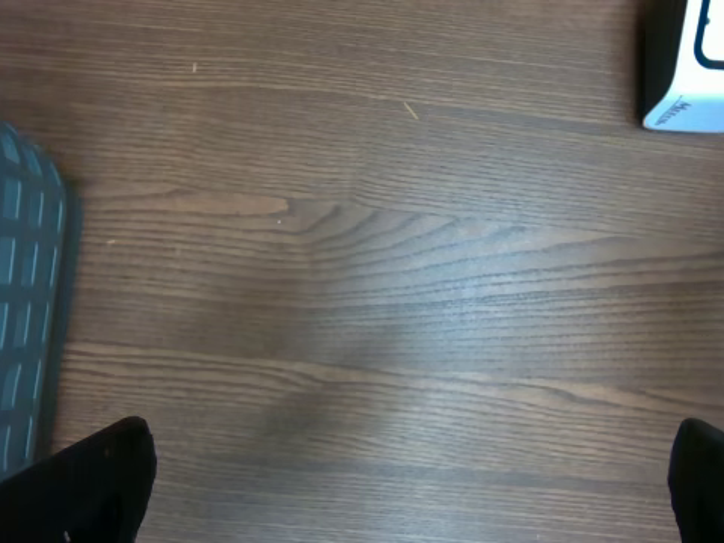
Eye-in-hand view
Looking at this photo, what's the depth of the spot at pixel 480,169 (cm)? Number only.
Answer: 38.9
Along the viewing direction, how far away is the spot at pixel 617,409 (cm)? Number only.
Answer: 37.0
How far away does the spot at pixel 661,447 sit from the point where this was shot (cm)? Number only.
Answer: 8.5
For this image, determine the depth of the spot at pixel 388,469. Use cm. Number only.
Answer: 37.0
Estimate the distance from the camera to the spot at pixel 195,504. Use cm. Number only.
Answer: 37.2
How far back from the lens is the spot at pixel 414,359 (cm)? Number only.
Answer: 37.7
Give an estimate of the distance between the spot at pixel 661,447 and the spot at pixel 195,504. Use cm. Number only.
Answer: 36.5
